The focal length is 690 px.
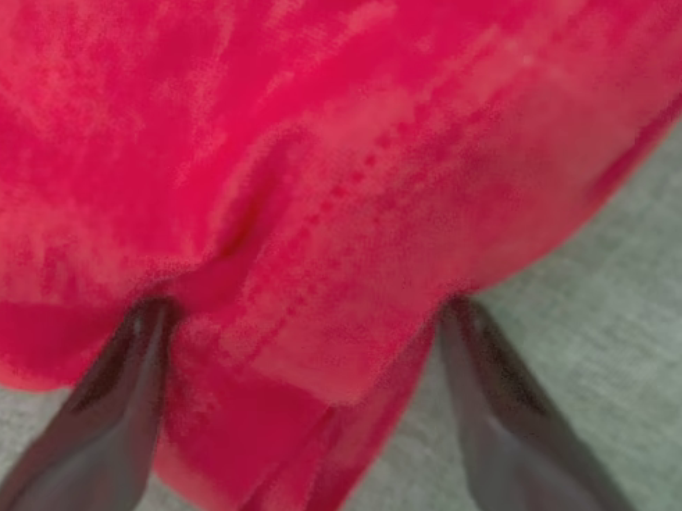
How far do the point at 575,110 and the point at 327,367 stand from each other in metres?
0.043

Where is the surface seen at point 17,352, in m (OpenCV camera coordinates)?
(-0.046, 0.014, 0.093)

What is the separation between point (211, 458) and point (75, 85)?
54 millimetres

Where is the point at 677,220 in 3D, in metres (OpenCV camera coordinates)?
(0.040, -0.004, 0.082)

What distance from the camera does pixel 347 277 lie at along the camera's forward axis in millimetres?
85

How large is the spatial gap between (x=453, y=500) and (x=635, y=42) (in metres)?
0.063

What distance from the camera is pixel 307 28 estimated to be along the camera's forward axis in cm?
8.1

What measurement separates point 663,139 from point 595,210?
0.035 feet

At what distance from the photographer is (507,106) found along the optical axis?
0.253 feet

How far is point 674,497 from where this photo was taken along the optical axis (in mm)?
93

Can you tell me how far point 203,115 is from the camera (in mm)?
84

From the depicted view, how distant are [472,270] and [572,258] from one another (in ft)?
0.039

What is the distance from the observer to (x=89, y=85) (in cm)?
8.1

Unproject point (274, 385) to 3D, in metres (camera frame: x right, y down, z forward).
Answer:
(-0.009, 0.018, 0.091)

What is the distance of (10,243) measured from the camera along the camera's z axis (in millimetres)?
88

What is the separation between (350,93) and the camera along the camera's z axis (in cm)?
7.9

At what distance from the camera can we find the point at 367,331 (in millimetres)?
88
